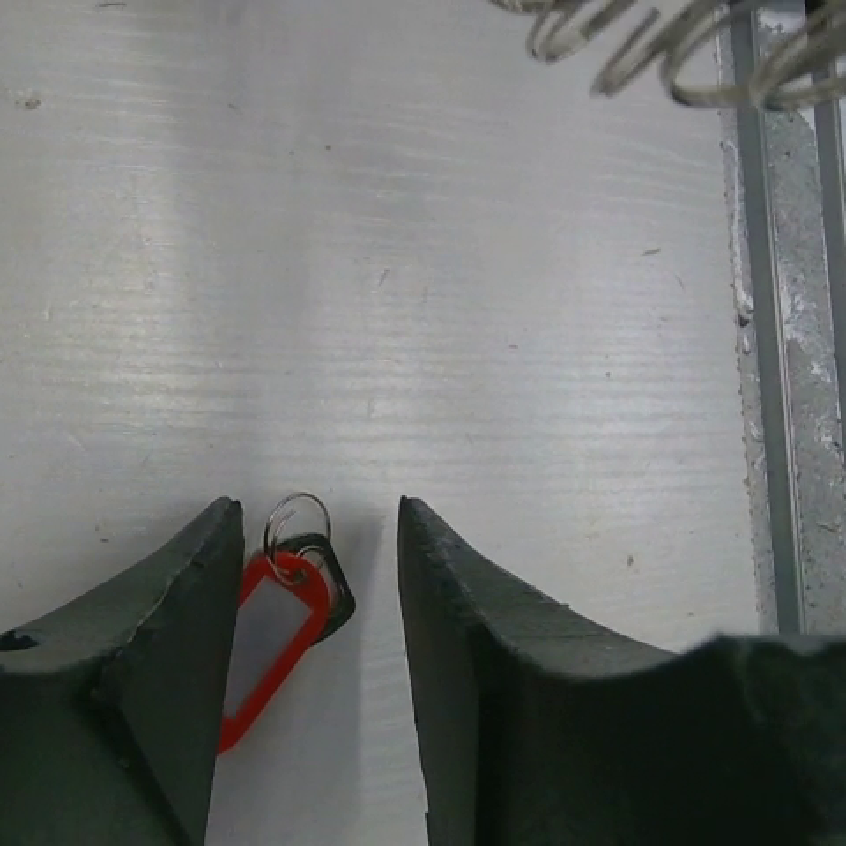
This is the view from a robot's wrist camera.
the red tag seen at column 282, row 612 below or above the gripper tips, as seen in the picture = below
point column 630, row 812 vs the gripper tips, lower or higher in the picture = lower
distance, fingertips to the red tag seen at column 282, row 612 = 0.025m
